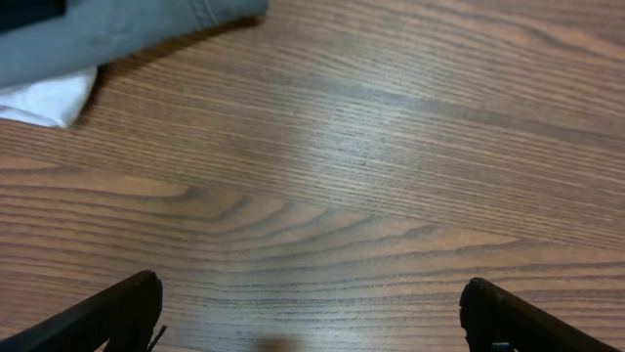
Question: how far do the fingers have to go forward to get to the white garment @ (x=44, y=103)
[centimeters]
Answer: 11.6 centimeters

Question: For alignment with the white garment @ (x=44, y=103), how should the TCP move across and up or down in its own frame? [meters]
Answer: left: 0.159 meters; up: 0.029 meters

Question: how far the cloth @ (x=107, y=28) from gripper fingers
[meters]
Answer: 0.179 meters

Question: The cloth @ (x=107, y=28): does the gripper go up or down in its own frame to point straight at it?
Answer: up

